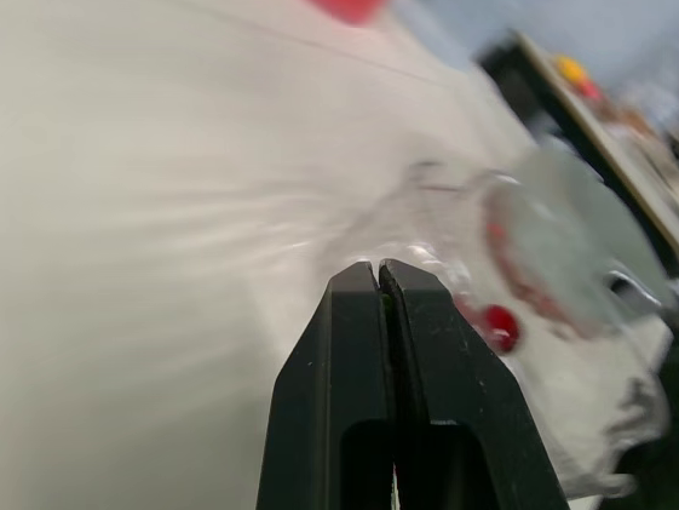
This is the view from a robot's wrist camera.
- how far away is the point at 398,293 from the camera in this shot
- 77 mm
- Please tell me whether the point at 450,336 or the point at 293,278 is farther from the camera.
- The point at 293,278
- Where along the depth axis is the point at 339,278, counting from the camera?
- 85 mm
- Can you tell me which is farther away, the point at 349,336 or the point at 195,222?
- The point at 195,222
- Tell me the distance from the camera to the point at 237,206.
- 230 mm
